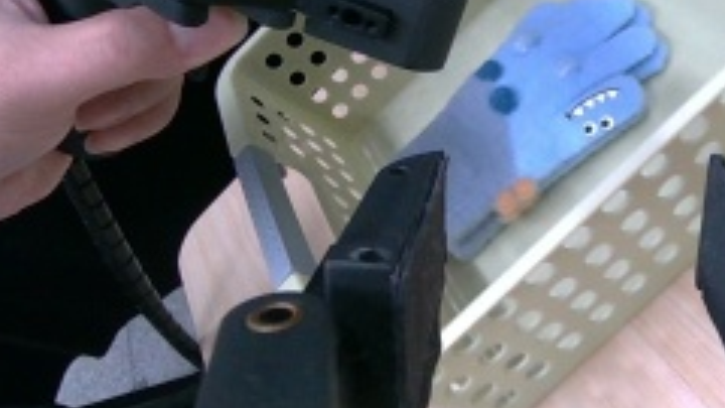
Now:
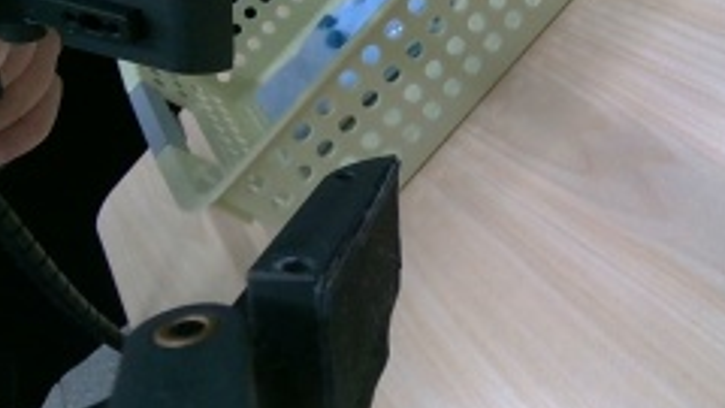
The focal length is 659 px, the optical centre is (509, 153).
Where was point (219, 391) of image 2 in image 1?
on the gripper
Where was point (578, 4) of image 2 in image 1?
out of view
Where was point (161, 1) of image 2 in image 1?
moved
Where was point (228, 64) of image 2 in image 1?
moved
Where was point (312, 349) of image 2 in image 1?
on the gripper
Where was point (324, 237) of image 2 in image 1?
on the gripper
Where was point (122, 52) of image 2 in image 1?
moved
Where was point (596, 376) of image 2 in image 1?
out of view
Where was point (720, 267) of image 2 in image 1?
out of view
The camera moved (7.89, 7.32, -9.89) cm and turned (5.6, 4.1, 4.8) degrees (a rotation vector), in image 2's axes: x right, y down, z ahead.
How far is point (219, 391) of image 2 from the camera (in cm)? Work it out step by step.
Match in image 1: it moves with the camera, so can't triangulate
Depth by eye ≈ 5.8 cm
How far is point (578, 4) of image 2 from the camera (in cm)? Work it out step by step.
Match in image 1: out of view, so can't triangulate
Depth by eye ≈ 34.1 cm
